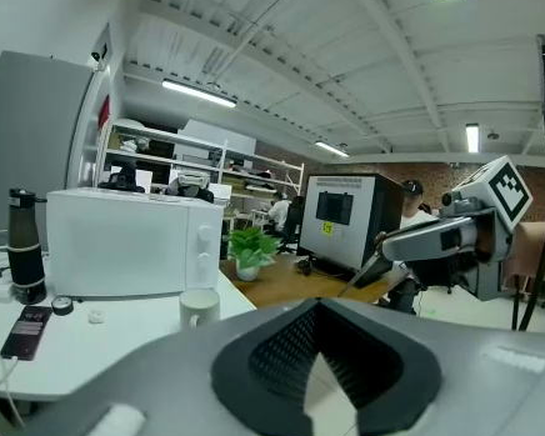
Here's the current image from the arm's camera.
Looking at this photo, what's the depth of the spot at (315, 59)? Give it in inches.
about 78.5 in
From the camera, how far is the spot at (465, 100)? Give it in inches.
about 62.7 in
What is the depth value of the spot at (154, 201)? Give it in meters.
about 0.465 m
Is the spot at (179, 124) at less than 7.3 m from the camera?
yep
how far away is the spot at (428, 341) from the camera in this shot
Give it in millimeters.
about 45 mm
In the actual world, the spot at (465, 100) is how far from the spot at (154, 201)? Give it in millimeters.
about 3710 mm
